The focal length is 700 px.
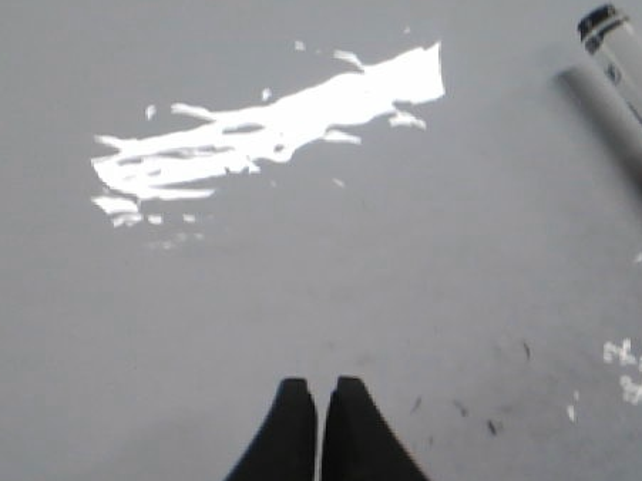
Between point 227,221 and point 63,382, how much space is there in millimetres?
61

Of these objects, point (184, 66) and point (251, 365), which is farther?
point (184, 66)

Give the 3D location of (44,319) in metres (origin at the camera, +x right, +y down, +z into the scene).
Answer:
(-0.073, 0.021, 0.187)

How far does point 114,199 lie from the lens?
20.1 centimetres

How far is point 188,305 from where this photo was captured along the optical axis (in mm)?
195

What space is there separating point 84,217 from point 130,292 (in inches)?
1.01

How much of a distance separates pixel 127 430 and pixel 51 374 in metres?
0.024

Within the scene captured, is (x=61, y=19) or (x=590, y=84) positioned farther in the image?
(x=590, y=84)

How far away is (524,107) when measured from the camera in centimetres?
23.5

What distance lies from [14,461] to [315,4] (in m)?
0.163

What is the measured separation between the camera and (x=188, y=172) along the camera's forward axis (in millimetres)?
207

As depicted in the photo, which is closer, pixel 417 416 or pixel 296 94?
pixel 417 416

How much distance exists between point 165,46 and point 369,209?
0.269 ft

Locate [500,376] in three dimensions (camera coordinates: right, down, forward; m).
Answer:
(0.051, 0.039, 0.203)

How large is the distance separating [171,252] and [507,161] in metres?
0.110

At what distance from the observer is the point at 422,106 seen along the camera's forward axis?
22.8 cm

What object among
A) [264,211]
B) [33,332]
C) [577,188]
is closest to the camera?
[33,332]

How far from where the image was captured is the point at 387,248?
210 millimetres

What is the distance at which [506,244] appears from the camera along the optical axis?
0.217m

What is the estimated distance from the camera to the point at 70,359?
0.185 meters

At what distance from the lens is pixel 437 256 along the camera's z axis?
0.212m

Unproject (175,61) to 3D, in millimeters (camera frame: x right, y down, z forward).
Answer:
(-45, -56, 218)

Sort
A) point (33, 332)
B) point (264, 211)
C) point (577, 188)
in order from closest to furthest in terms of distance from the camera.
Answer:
1. point (33, 332)
2. point (264, 211)
3. point (577, 188)
